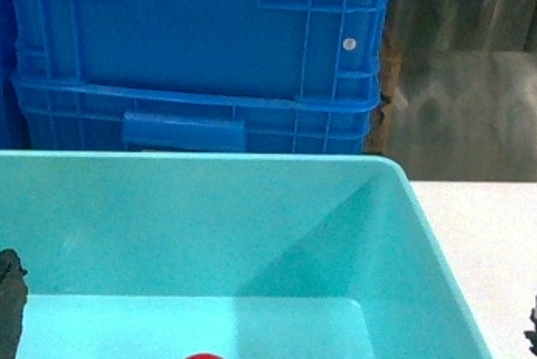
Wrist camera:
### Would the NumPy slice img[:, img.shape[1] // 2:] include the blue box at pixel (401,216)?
yes

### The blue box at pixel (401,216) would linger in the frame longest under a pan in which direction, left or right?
right

